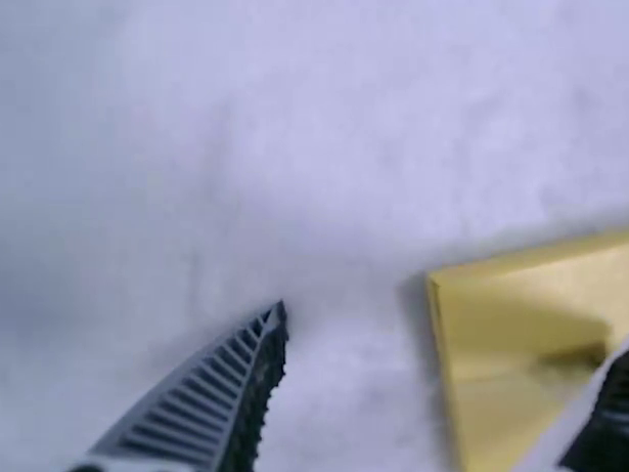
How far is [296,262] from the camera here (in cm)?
11.6

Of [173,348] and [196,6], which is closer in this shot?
[196,6]

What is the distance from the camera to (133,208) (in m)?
0.111

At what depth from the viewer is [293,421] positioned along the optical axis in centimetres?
12.8

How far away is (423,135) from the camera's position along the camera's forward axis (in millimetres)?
109

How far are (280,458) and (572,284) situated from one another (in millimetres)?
90

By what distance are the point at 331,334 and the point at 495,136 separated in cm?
6.3

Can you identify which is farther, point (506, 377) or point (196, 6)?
point (506, 377)

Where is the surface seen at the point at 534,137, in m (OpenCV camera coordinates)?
(0.052, -0.023, 0.110)

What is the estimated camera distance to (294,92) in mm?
106

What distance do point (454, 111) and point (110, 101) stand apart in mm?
79

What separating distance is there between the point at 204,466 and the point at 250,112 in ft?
0.240

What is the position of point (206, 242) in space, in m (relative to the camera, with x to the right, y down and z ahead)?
(-0.027, 0.002, 0.114)

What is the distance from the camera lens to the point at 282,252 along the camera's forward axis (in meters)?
0.115

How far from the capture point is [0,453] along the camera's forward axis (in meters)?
0.129

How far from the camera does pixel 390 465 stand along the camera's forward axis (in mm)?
132

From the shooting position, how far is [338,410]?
12.7cm

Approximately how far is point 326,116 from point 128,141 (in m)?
0.046

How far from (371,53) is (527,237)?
0.192 feet

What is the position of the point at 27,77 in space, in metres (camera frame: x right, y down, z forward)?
(-0.064, -0.036, 0.103)
